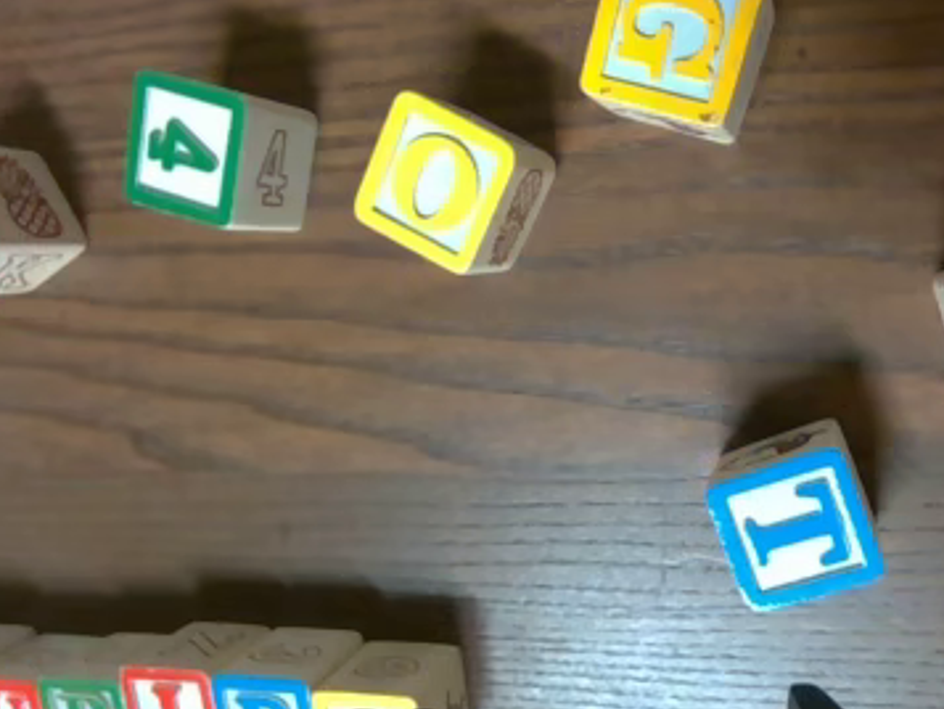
Query: The yellow-faced block near column 458, row 178 or the yellowish block near column 400, row 678: which one is nearer the camera?
A: the yellow-faced block
B: the yellowish block
Result: A
Query: In the real world, how wide is the yellow-faced block near column 458, row 178?
A: 3.8cm
B: 6.3cm
Result: A
